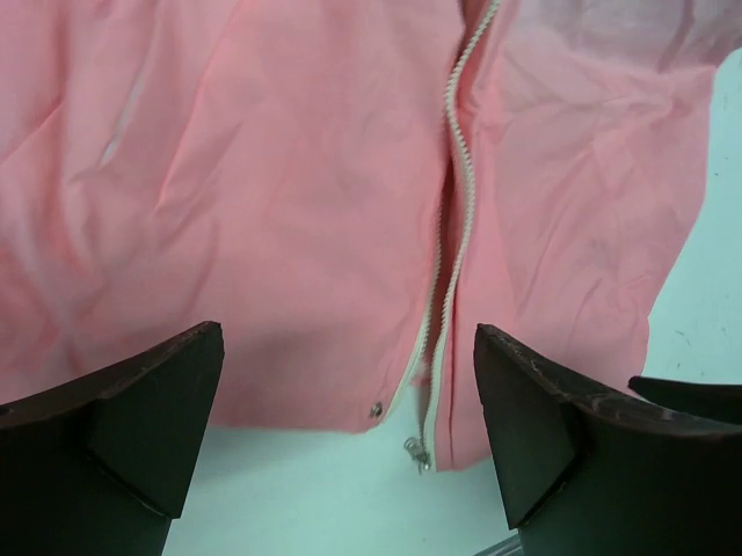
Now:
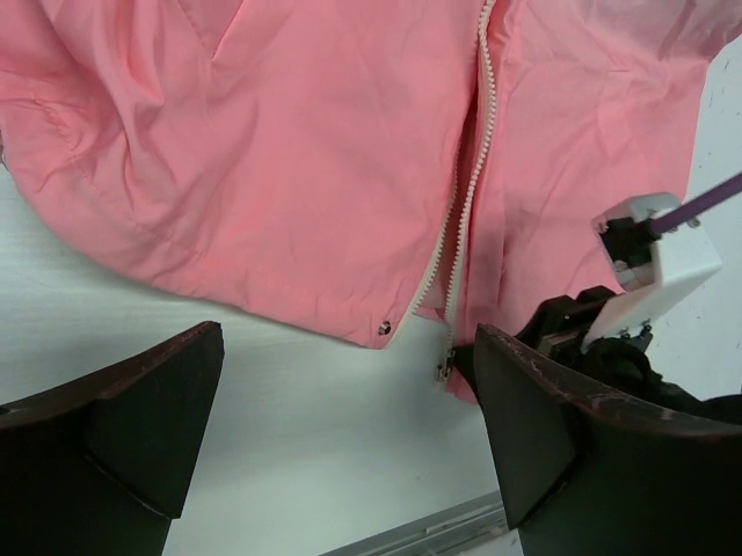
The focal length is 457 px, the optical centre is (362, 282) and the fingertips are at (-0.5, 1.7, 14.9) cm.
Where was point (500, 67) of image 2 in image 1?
[473, 137]
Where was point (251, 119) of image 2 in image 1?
[210, 238]
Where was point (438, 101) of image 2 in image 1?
[409, 182]
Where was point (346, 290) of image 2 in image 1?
[331, 383]
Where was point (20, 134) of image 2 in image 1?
out of view
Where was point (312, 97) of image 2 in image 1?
[272, 205]
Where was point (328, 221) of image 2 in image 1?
[304, 322]
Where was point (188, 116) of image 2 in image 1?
[138, 271]
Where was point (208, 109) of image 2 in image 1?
[159, 253]
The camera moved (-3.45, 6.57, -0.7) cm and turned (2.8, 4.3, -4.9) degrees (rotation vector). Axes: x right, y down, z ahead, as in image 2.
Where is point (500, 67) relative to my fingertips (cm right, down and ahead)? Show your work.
Same point in image 1: (473, 137)
Lens distortion: small
Without the rotation = (473, 137) rotated by (-2.8, -4.3, 4.9) degrees = (447, 172)
Parallax in y = 172 − 67 = 105 px
Pixels from centre = 172 − 282 = -110 px
Depth = (focal length × move down − pixels from centre × move ahead) ÷ parallax = (457 × 6.57 − (-110) × (-0.7)) ÷ 105 = (3002.49 − 77) ÷ 105 = 2925.49 ÷ 105 = 27.9 cm
Right of the camera ≈ 8.5 cm
Down from the camera ≈ -13.2 cm
From the fingertips = (right, down, depth) − fingertips = (8.5, -13.2, 27.9) − (-0.5, 1.7, 14.9) = (9.0, -14.9, 13.0) cm
Between the fingers? no
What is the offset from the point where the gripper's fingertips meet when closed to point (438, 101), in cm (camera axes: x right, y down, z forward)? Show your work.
Same point in image 1: (409, 182)
Lens distortion: small
Without the rotation = (409, 182) rotated by (-2.8, -4.3, 4.9) degrees = (382, 208)
Parallax in y = 208 − 101 = 107 px
Pixels from centre = 208 − 282 = -74 px
Depth = (focal length × move down − pixels from centre × move ahead) ÷ parallax = (457 × 6.57 − (-74) × (-0.7)) ÷ 107 = (3002.49 − 51.8) ÷ 107 = 2950.69 ÷ 107 = 27.6 cm
Right of the camera = (x − centre x) × depth ÷ focal length = (438 − 362) × 27.6 ÷ 457 = 4.6 cm
Down from the camera = (y − centre y) × depth ÷ focal length = (101 − 282) × 27.6 ÷ 457 = -10.9 cm
From the fingertips = (right, down, depth) − fingertips = (4.6, -10.9, 27.6) − (-0.5, 1.7, 14.9) = (5.1, -12.6, 12.7) cm
Between the fingers? no
